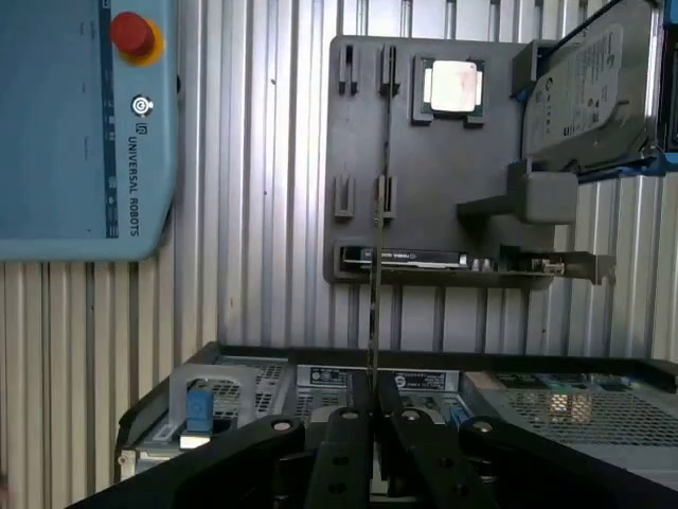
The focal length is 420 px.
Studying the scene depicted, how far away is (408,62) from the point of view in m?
0.361

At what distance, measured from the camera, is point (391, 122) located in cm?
36.4

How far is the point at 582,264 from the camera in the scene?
0.272 metres

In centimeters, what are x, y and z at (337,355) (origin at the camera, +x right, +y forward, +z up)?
(-0.1, 36.6, -8.4)

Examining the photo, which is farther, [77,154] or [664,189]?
[664,189]

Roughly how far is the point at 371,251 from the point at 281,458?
0.215 metres

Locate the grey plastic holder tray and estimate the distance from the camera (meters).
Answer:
(446, 180), 0.368 meters

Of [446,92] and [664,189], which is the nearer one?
[446,92]

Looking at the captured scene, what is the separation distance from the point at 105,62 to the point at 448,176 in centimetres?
29.8

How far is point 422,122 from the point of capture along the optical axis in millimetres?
359

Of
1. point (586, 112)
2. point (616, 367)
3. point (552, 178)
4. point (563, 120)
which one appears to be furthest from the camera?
point (616, 367)

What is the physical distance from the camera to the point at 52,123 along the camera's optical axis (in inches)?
13.14

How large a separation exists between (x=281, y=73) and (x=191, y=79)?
80mm

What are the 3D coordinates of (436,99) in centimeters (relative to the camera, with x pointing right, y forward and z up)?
(8.4, 35.1, 13.5)

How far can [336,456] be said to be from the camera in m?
0.087

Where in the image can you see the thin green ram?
(374, 277)

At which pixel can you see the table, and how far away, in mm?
(253,211), 374 mm

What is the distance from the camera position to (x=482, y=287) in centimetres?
38.2

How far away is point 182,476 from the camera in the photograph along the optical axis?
0.080m
